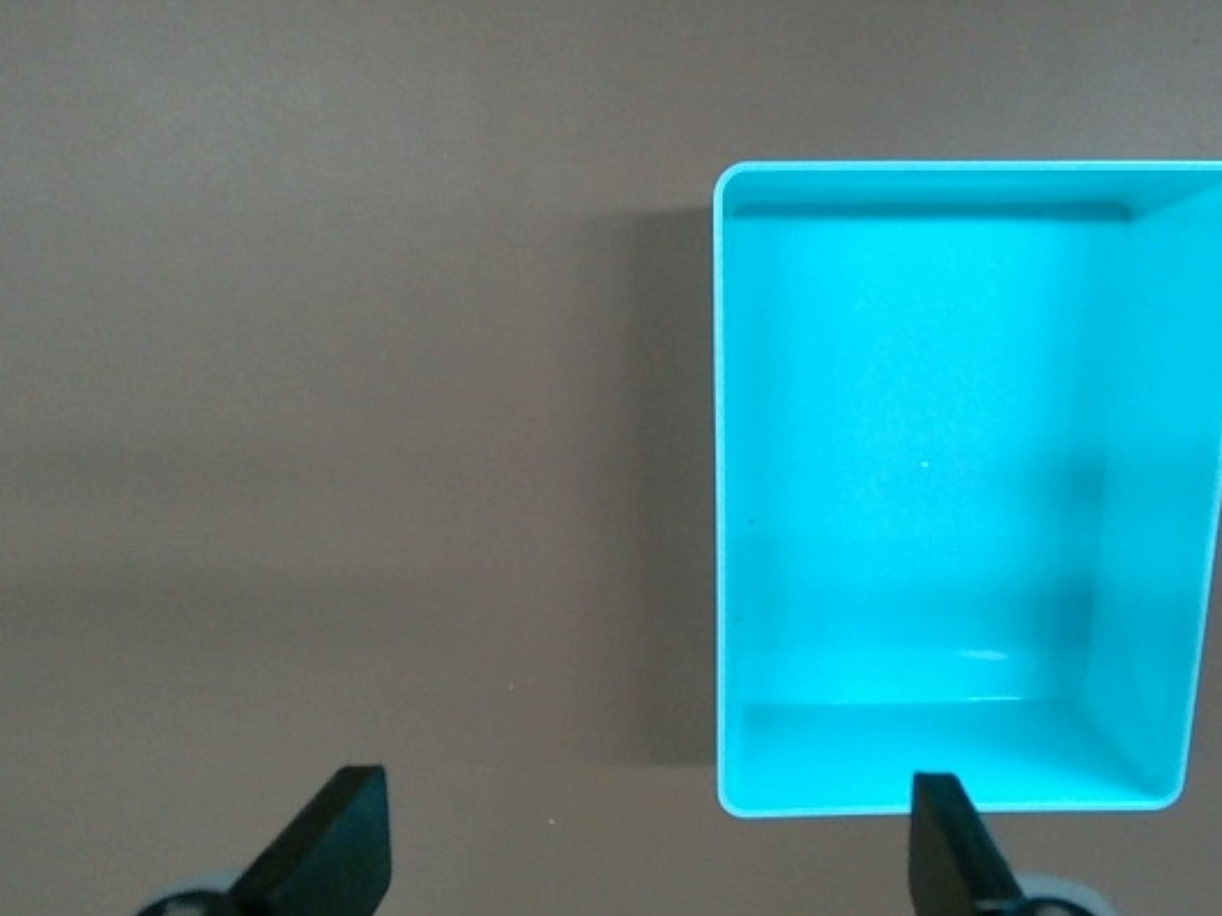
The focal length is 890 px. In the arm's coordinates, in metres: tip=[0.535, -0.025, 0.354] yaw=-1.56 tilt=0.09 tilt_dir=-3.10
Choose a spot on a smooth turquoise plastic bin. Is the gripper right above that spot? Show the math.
Smooth turquoise plastic bin: pixel (979, 355)
Spot straight below the gripper: (689, 449)
Error right in the picture ≈ 0.163 m
Error up in the picture ≈ 0.051 m
Picture right, in the arm's axes = (cos(yaw), sin(yaw)) = (cos(-1.56), sin(-1.56)) = (0.011, -1.000)
Picture up, in the arm's axes = (-sin(yaw), cos(yaw)) = (1.000, 0.011)
Move = error right × picture right + error up × picture up = 0.163 × (0.011, -1.000) + 0.051 × (1.000, 0.011) = (0.053, -0.162) m
Target = tip + move = (0.535, -0.025) + (0.053, -0.162) = (0.588, -0.187) m
Length of the move = √(0.053² + (-0.162)²) = 0.170 m
Lined up (within 0.02 m)? 0.170 ≥ 0.02, so no
